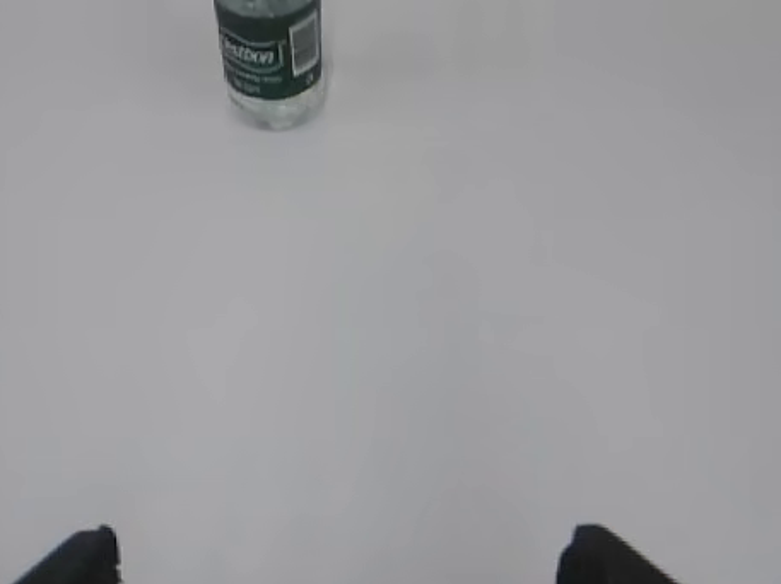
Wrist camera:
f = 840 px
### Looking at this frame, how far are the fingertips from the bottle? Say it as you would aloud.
Three hundred seventy-nine millimetres.

